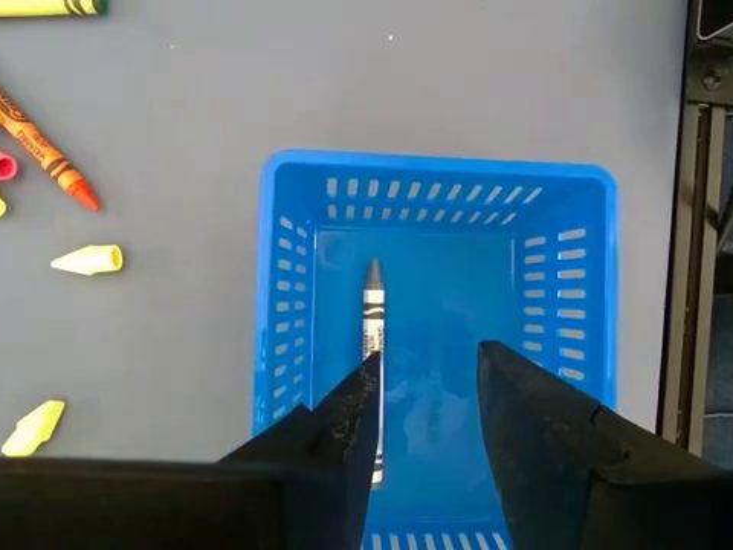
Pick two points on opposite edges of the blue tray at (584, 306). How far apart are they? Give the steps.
Physical size ≈ 11.3 cm
Opposite edges: (255, 346), (616, 360)
Apparent size = √((616 - 255)² + (360 - 346)²) = 361 px
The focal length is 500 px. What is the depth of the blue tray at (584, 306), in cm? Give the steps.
Depth = focal length · physical size / apparent size = 500 · 11.3 / 361 = 15.7 cm
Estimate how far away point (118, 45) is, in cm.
20.4
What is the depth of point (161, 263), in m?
0.203
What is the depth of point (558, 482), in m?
0.066
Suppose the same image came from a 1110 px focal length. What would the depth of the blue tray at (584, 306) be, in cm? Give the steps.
Depth = focal length · physical size / apparent size = 1110 · 11.3 / 361 = 34.7 cm
